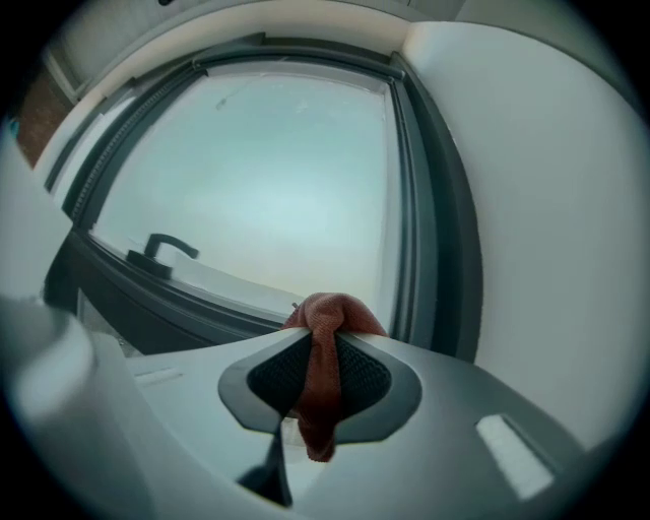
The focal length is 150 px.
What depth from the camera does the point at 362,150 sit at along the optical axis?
0.301 metres

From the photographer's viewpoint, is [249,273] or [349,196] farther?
[349,196]

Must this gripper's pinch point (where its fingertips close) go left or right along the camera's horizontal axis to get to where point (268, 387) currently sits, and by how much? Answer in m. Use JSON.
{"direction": "left", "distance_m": 0.020}

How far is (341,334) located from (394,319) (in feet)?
0.409

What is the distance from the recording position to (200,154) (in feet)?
0.810

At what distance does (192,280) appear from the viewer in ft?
0.666

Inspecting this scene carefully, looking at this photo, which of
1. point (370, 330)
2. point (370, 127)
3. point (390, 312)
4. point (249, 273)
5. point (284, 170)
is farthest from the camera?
point (370, 127)

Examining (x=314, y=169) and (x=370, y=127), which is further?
(x=370, y=127)

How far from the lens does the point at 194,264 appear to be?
8.21 inches

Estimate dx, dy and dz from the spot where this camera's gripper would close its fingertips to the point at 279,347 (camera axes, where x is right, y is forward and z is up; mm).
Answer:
(-16, -34, 5)

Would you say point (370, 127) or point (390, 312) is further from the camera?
point (370, 127)

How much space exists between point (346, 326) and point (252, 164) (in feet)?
1.050

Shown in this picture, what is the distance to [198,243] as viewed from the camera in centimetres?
21.7

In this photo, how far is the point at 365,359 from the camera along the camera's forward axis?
0.068 meters

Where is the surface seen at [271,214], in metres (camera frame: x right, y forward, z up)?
(-0.087, 0.244, 0.072)

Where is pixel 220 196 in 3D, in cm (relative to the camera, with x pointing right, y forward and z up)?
(-18.6, 23.7, 11.1)

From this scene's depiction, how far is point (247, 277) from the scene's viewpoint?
0.219 m

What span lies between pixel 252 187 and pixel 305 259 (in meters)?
0.164

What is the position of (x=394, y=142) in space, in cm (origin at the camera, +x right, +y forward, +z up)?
(15.4, 27.2, 25.1)

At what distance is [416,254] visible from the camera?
0.570 feet

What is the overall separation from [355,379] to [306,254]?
0.188m

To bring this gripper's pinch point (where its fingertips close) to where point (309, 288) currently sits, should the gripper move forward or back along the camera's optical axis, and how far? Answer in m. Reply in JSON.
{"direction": "forward", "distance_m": 0.124}

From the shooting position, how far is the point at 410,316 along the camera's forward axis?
0.160m

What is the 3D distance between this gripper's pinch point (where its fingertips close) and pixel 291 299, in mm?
124

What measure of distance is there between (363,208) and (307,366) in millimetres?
257

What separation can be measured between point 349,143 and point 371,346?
384mm

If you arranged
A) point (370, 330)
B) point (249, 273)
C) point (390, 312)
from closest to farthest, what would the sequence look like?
point (370, 330), point (390, 312), point (249, 273)
